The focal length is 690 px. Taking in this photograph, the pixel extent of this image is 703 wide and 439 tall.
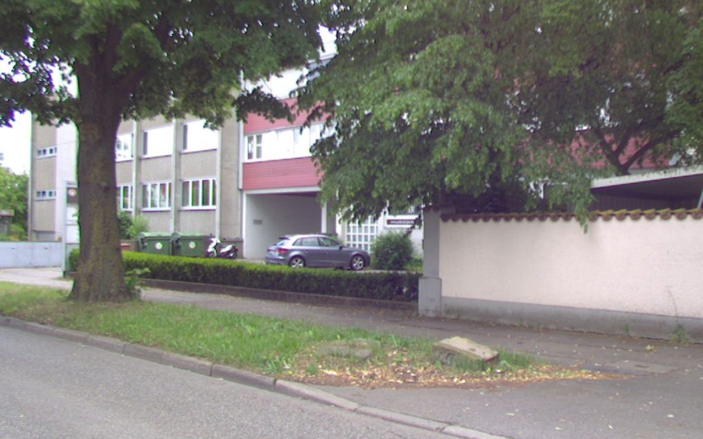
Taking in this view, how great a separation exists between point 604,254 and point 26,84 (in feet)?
38.4

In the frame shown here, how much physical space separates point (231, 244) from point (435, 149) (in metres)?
27.2

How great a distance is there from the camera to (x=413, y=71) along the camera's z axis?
10127 millimetres

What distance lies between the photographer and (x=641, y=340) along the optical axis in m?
8.96

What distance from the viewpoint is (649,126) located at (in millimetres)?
14498

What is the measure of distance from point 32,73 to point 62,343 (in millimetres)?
6753

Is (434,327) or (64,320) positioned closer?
(434,327)

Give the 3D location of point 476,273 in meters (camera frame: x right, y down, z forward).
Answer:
(2.11, 0.89, 11.44)

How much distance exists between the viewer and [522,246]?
10.8m

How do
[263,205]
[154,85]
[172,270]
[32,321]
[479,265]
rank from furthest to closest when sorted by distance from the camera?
[263,205] > [172,270] > [154,85] > [32,321] > [479,265]

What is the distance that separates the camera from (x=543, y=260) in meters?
10.5

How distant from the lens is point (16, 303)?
13.8 m

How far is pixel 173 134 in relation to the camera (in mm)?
41743

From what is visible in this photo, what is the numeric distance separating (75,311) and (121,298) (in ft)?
3.81

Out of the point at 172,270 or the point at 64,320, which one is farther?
the point at 172,270

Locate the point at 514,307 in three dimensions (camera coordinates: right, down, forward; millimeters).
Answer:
(2636, 1375, 10856)

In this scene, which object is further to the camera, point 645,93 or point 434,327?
point 645,93

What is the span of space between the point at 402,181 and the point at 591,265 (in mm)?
3194

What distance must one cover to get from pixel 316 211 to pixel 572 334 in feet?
107

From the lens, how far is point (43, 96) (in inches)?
601

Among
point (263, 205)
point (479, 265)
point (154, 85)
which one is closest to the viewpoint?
point (479, 265)

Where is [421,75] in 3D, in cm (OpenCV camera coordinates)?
(104, -204, 1007)

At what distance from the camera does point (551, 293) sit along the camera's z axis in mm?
10365
